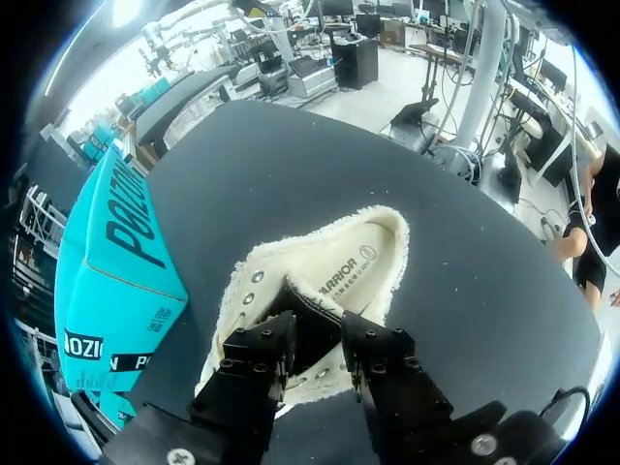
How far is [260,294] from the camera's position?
0.13 m

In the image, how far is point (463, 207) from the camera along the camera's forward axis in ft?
0.70

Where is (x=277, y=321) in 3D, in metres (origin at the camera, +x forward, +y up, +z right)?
(0.101, -0.042, -0.023)

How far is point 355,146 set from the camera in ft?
0.91

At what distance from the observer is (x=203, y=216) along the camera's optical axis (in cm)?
27.2

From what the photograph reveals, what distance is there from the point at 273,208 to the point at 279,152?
0.11 meters

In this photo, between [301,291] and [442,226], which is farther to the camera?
[442,226]

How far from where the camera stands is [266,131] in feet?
1.09

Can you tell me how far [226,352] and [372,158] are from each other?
275 millimetres

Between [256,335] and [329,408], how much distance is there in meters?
0.14

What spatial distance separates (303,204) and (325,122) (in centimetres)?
17.8

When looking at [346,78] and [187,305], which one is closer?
[187,305]

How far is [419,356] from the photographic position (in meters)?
0.16

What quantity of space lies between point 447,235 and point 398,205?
68 millimetres

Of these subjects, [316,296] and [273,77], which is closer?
[316,296]

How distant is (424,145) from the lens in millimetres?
842

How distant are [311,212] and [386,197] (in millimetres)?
92

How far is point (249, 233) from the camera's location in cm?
24.4

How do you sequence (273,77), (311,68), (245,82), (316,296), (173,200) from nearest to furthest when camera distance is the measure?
1. (316,296)
2. (173,200)
3. (311,68)
4. (273,77)
5. (245,82)

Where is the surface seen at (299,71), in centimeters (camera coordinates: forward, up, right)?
(132.0, 148.6, -18.5)

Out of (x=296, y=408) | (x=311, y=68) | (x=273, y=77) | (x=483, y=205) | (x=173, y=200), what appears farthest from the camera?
(x=273, y=77)

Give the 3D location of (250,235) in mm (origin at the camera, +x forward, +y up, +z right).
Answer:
(243, 7, -87)

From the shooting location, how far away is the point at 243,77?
200.8 cm
